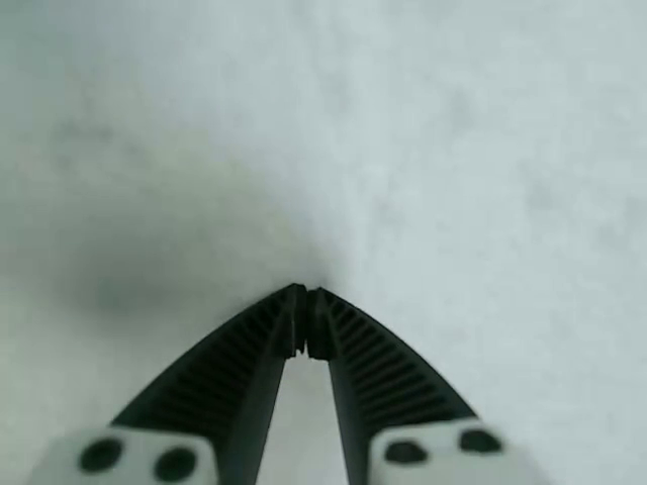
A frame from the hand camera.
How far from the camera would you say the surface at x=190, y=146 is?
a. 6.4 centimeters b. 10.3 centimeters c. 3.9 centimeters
b
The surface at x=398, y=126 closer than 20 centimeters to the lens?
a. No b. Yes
b
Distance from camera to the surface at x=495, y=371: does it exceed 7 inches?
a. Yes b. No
b
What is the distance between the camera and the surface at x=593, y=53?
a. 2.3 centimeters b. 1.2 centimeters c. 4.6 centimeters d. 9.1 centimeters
d
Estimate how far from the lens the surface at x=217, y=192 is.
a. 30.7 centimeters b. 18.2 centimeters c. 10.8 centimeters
c
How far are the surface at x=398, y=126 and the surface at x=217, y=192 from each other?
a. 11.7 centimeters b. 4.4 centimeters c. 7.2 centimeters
b
